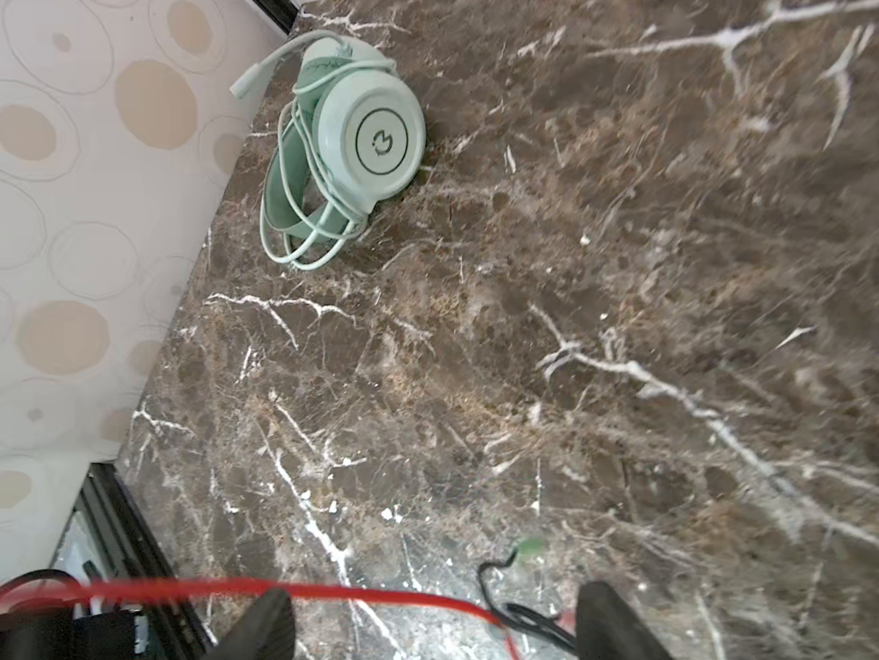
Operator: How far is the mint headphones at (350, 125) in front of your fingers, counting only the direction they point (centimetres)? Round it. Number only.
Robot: 35
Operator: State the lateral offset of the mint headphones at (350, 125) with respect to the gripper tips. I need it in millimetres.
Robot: left by 66
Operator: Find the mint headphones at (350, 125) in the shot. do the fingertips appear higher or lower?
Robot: lower
